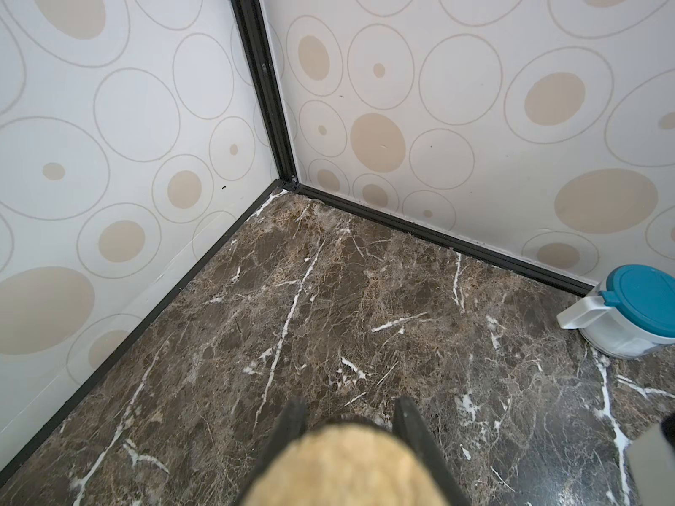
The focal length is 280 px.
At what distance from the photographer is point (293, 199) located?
1.847 feet

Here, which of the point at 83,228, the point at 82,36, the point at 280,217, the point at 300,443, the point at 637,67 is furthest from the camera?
the point at 280,217

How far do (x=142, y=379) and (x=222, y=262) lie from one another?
187 mm

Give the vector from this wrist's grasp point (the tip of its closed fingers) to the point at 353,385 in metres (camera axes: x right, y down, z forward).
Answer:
(0.017, 0.107, 0.264)

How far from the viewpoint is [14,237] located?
310mm

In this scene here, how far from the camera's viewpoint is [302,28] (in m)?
0.418

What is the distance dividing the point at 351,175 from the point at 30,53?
1.419 ft

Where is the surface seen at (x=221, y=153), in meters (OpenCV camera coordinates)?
(-0.199, -0.160, 0.494)

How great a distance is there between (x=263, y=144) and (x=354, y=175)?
190 mm

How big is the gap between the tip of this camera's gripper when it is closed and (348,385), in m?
0.286

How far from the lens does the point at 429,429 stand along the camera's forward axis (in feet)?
1.066

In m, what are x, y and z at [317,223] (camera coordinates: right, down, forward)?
(-0.037, -0.051, 0.521)

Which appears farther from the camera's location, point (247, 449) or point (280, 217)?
point (280, 217)

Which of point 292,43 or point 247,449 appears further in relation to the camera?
point 292,43

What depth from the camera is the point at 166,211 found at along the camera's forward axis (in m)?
0.445

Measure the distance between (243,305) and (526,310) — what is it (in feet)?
1.362

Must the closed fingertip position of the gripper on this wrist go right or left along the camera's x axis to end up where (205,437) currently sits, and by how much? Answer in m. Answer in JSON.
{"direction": "left", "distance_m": 0.160}

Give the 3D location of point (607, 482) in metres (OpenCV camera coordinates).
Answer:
(0.280, 0.222, 0.283)

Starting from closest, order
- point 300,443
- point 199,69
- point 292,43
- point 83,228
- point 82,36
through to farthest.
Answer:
point 300,443 < point 82,36 < point 83,228 < point 199,69 < point 292,43

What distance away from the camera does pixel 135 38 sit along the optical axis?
0.338m

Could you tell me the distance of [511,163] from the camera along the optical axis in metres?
0.397

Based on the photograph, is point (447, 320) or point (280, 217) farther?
point (280, 217)

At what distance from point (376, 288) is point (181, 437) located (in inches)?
11.96

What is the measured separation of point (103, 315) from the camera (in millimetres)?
416

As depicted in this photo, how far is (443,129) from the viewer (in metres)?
0.414

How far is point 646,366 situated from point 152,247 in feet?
2.267

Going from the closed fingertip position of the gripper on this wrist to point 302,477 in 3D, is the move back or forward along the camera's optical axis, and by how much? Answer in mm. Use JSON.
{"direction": "back", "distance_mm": 32}
